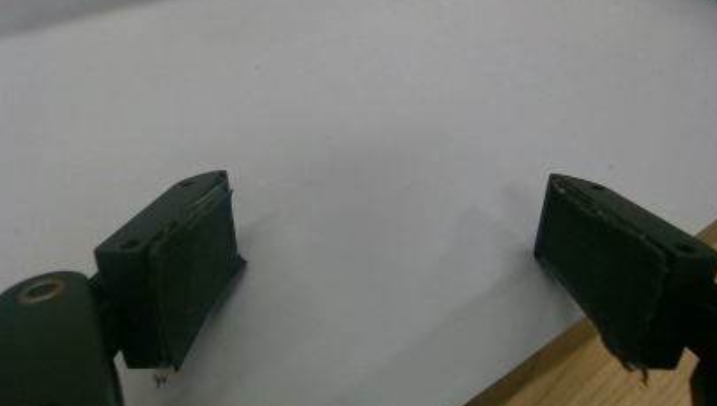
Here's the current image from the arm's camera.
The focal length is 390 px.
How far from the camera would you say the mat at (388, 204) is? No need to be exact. about 4 inches
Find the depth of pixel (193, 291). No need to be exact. about 3 inches
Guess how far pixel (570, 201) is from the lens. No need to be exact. about 3 inches
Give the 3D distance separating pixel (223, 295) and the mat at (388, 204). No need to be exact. about 2 inches
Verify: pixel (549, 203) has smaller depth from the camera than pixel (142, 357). no
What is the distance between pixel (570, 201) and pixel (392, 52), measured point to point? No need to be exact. about 4 inches
